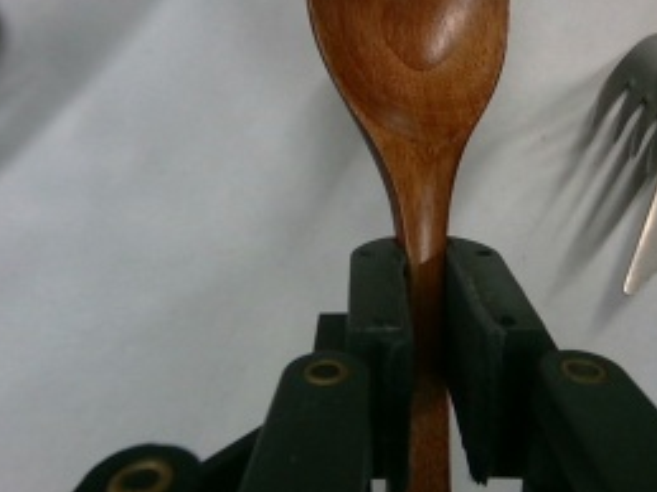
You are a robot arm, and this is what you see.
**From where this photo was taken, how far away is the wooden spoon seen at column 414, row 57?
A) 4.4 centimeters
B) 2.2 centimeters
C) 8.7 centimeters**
C

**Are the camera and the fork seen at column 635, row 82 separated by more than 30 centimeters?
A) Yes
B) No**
B

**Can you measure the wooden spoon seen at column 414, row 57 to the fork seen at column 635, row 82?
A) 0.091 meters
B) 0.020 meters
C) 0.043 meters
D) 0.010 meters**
A

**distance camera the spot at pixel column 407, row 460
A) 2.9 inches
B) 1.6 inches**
A

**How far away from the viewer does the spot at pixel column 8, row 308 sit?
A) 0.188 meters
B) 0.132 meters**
B

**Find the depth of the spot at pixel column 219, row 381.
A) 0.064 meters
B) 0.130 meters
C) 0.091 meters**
B

